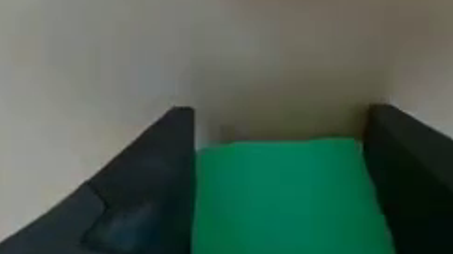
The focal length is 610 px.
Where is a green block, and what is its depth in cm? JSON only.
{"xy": [291, 249], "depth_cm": 8.6}
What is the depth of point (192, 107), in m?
0.111
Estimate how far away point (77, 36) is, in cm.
10.8
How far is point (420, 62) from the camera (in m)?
0.100
